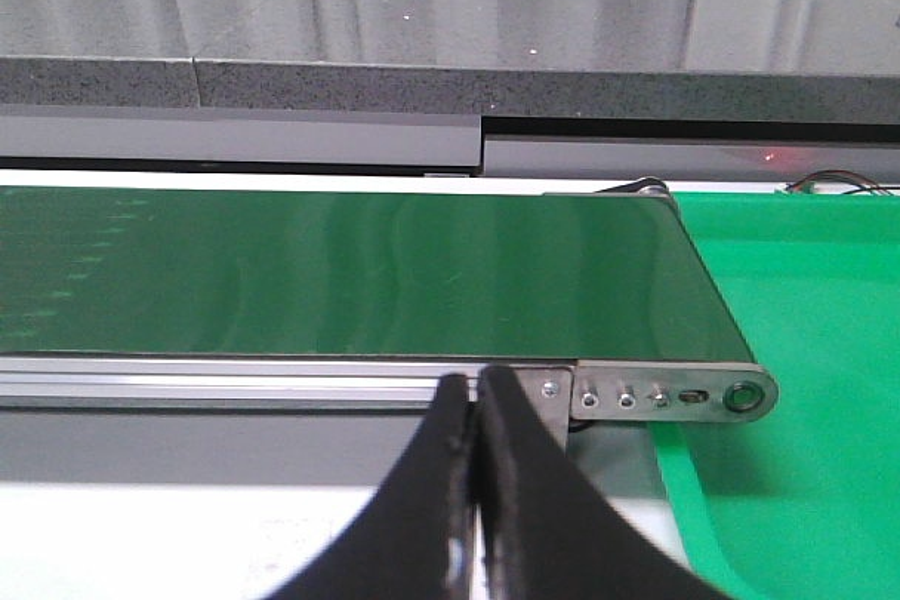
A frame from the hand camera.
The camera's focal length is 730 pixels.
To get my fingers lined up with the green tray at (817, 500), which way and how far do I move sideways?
5.8 inches to the right
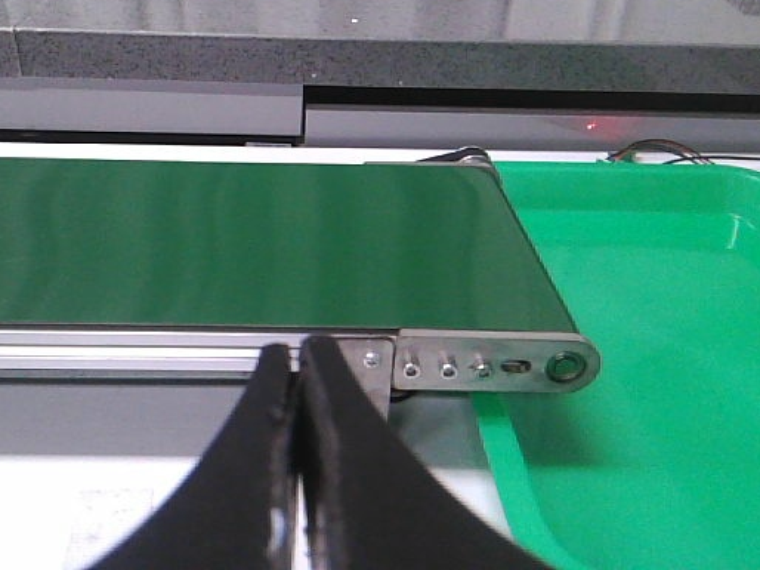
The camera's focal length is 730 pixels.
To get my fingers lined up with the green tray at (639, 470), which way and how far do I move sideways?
5.8 inches to the right
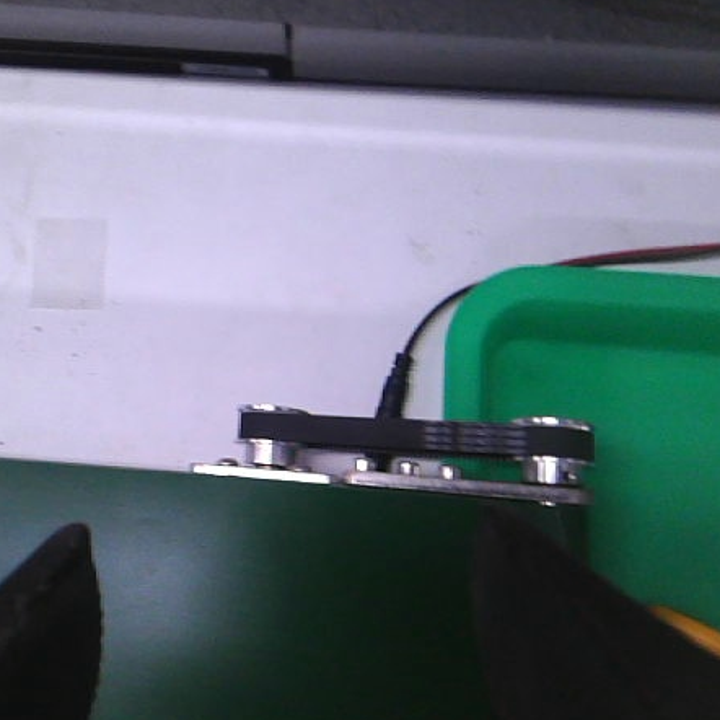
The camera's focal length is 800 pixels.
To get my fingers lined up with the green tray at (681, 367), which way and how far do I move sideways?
6.1 inches to the right
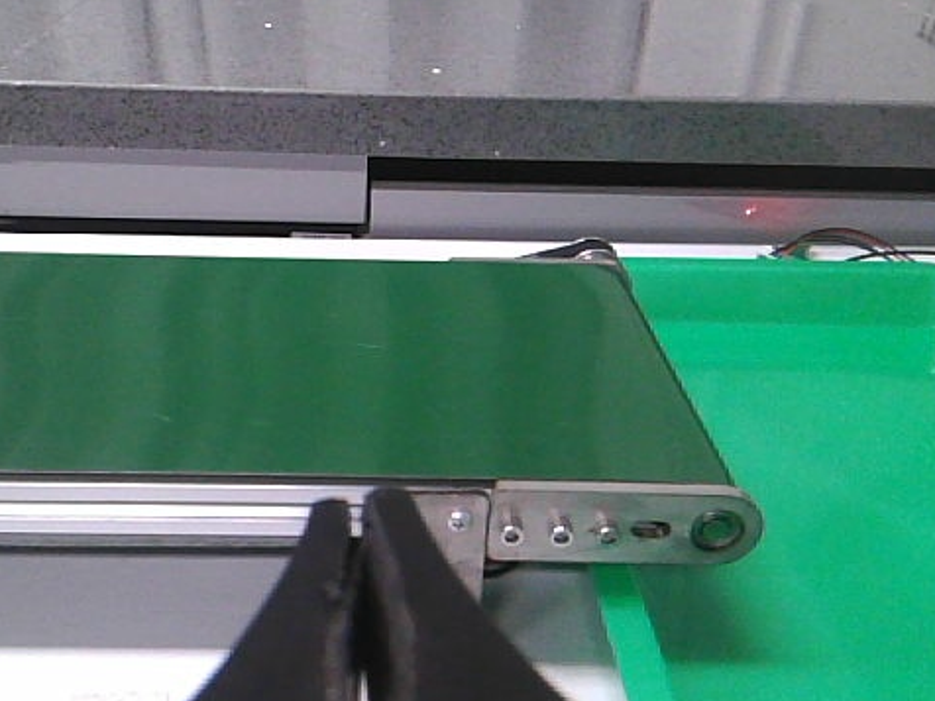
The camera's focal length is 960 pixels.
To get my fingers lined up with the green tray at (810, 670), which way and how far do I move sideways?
5.7 inches to the right
